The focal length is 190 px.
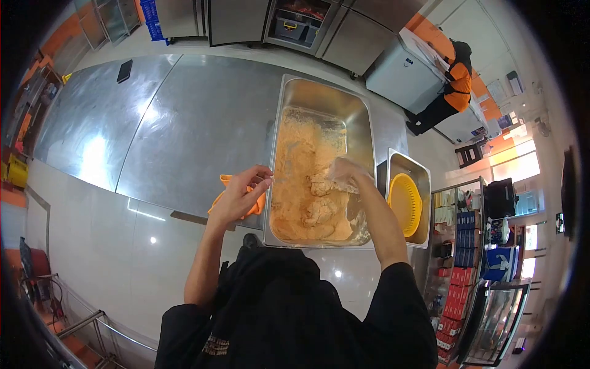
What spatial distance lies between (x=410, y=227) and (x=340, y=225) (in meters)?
0.289

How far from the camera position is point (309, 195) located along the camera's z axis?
0.617 metres

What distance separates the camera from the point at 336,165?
1.776ft

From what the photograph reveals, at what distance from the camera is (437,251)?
1.568 metres

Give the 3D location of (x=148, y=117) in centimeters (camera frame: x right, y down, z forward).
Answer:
(-54.4, -29.1, 53.9)

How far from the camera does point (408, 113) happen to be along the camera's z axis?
1.882 metres

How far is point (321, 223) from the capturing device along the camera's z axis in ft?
1.944

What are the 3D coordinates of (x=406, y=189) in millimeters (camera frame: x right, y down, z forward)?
(449, -13, 614)

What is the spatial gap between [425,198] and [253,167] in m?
0.673

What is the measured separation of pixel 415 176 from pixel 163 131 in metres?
1.008

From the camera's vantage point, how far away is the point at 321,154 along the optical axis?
65.3 centimetres

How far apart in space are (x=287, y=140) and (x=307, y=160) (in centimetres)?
9.9

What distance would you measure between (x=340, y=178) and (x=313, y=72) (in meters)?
1.939

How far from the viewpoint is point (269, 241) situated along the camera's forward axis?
42.3 centimetres

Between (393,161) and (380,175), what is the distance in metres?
0.081

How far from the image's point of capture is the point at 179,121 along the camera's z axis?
1.865 ft

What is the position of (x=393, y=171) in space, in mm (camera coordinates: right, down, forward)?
(398, -81, 632)

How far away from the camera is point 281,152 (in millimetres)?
626
